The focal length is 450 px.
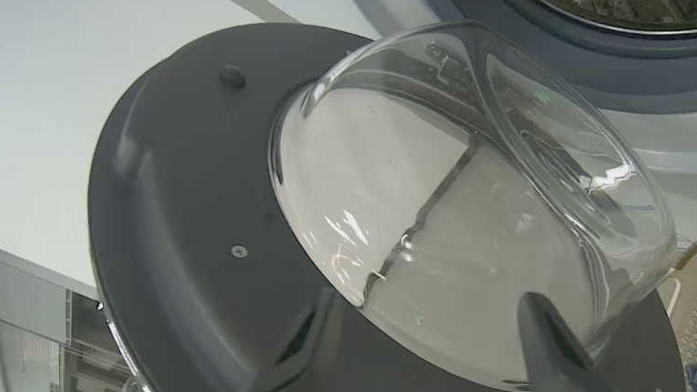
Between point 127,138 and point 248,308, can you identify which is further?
point 127,138

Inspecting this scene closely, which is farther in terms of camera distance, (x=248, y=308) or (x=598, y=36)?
(x=598, y=36)

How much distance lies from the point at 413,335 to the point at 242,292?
0.247 feet

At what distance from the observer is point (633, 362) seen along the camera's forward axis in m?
0.248

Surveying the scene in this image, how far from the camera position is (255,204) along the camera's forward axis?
0.230 meters

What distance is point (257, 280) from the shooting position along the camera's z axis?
0.208 metres

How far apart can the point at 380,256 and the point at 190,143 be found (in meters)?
0.110

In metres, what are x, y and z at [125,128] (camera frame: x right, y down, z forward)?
(-0.102, -0.031, 0.232)

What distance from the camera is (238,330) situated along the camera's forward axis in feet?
0.629

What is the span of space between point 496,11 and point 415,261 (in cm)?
32.3

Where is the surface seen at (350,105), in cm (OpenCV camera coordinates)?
(0.2, -4.2, 21.9)

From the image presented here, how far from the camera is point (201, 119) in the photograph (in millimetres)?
250

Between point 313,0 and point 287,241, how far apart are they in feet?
1.207

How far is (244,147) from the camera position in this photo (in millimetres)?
248

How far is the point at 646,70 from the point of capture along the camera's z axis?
1.270ft

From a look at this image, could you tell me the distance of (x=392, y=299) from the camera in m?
0.197

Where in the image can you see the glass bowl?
(472, 213)

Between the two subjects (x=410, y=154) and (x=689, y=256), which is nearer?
(x=410, y=154)
